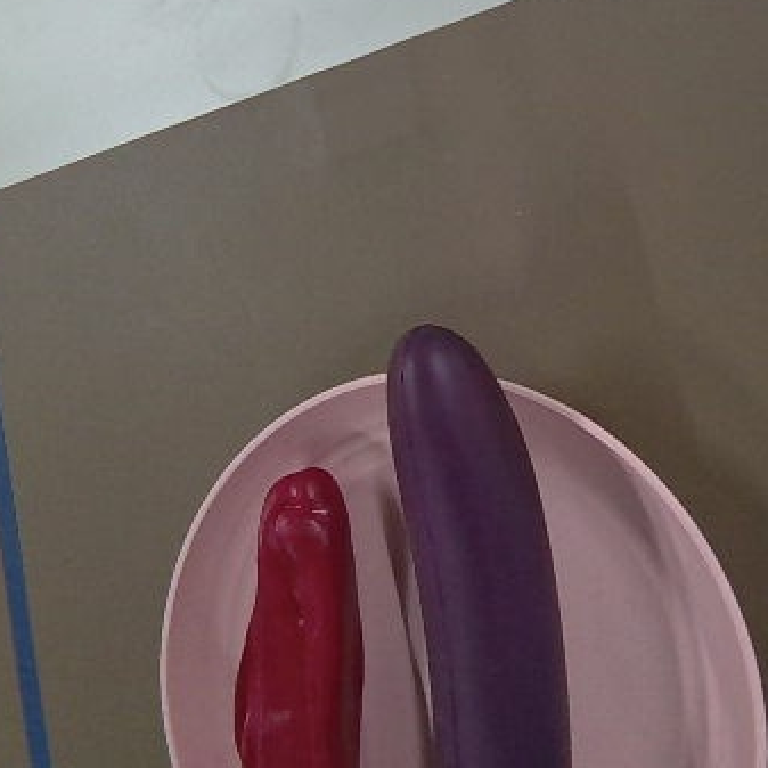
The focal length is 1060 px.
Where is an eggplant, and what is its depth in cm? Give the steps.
Position in the image: (461, 456)
Opposite edges: (417, 576), (550, 557)
Apparent size = sqrt((550 - 417)^2 + (576 - 557)^2) = 134 px
True size: about 3.8 cm
Distance from the camera = focal length * true size / apparent size = 1060 * 3.8 / 134 = 30.1 cm
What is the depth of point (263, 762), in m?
0.332
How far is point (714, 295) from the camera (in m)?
0.326
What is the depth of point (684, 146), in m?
0.332
